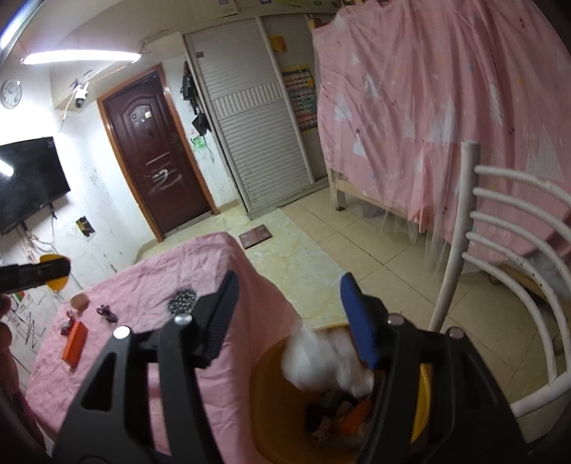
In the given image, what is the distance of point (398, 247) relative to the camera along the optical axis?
4.125 ft

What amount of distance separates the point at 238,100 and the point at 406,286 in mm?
1947

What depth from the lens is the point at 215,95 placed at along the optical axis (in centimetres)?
163.1

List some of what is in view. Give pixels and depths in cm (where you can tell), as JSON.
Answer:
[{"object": "white tissue wad", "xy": [321, 361]}, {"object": "yellow bin", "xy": [271, 400]}, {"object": "brown door", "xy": [157, 150], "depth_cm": 219.0}, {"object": "white slatted chair", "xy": [467, 196], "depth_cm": 24.2}, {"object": "scale", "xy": [255, 236], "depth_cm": 190.3}]

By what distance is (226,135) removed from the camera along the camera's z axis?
1812 mm

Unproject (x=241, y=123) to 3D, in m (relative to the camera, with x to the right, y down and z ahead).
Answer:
(-0.442, -0.924, 1.819)

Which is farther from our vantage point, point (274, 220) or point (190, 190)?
point (190, 190)

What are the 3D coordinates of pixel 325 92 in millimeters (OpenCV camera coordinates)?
(260, -954, 1367)

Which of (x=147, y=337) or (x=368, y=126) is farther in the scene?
(x=368, y=126)

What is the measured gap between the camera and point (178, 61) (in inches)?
68.93

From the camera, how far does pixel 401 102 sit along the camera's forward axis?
899 mm

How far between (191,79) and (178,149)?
1.000 m

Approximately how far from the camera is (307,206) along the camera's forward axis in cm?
211.4

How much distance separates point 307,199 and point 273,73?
52.33 inches

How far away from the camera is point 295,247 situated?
1609mm

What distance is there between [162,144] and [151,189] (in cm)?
57.4

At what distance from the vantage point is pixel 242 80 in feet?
5.443
